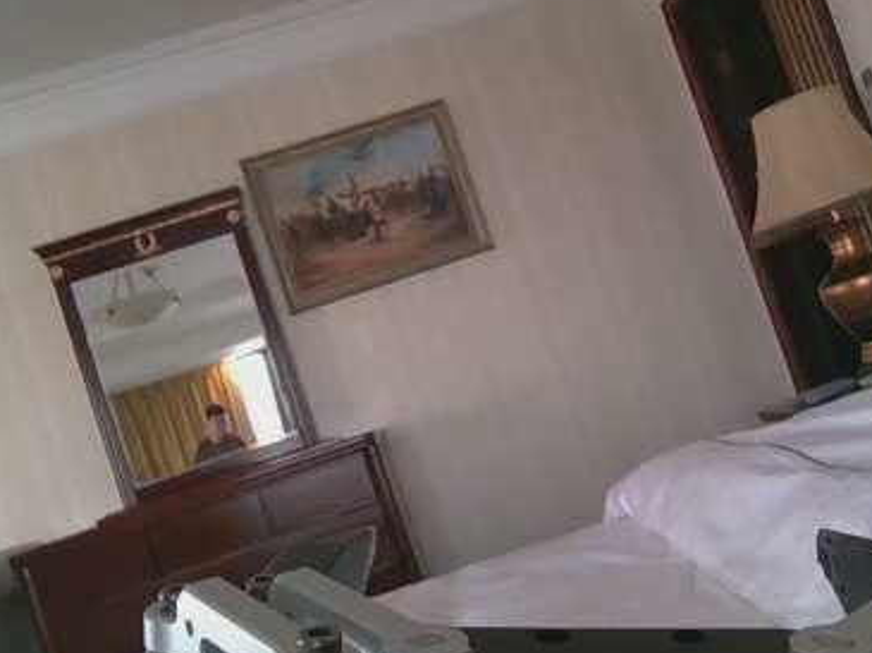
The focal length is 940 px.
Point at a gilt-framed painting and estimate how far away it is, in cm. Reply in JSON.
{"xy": [364, 206], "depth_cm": 356.3}
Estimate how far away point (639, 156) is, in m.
3.71
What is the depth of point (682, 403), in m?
3.64
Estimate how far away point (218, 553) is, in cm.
294.9
